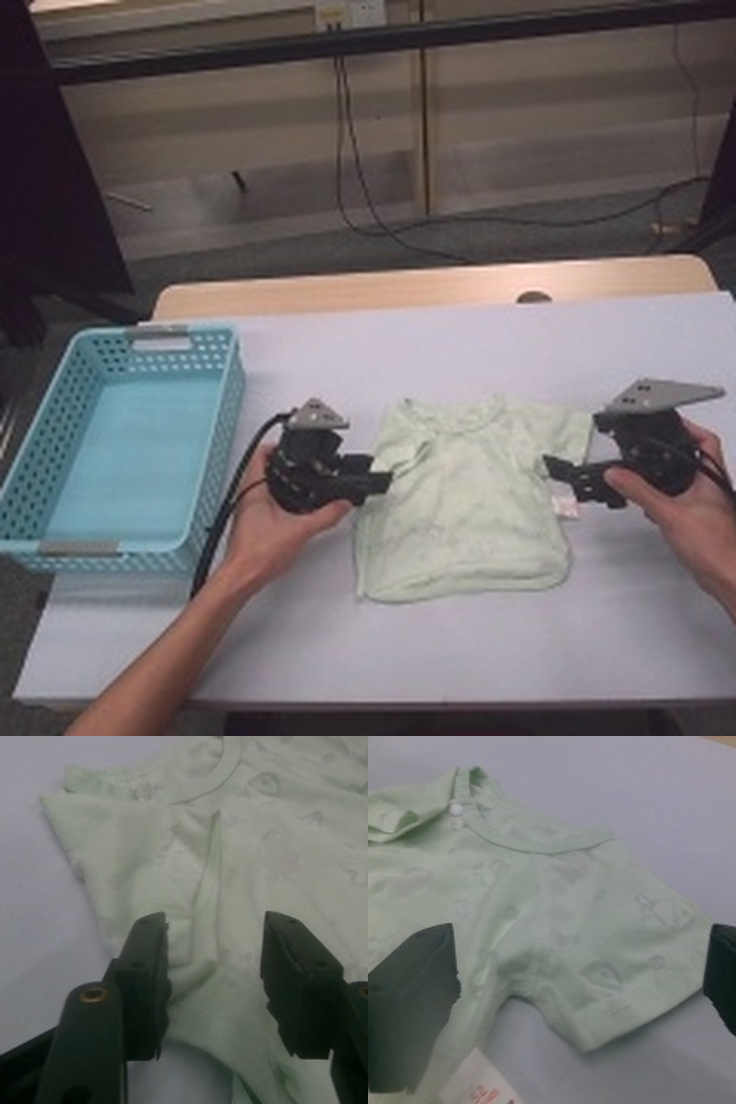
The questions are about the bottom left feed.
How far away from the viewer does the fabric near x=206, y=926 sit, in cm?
about 13.1 cm
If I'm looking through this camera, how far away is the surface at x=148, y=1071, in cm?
about 11.2 cm
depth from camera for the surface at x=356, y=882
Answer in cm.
about 16.8 cm
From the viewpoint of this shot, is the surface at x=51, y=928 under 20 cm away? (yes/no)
yes
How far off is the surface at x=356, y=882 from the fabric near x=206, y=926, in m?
about 0.089 m
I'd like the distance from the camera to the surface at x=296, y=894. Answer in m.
about 0.156 m
